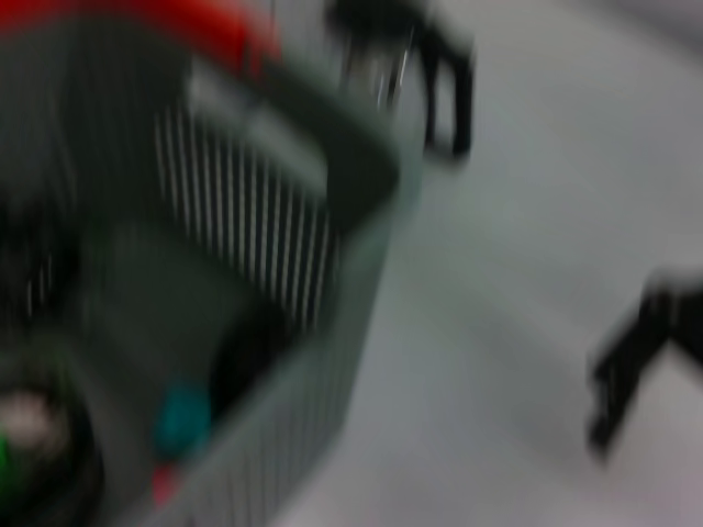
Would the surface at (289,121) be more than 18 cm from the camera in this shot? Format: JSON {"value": true}
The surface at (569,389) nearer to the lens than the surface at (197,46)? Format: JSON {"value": false}
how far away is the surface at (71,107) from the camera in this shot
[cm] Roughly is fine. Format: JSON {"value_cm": 40}
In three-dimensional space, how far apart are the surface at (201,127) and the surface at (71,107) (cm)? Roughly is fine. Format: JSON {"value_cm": 8}
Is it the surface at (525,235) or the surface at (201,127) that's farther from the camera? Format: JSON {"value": "surface at (525,235)"}
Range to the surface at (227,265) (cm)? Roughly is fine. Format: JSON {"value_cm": 46}
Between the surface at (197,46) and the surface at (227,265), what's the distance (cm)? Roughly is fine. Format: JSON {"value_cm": 15}
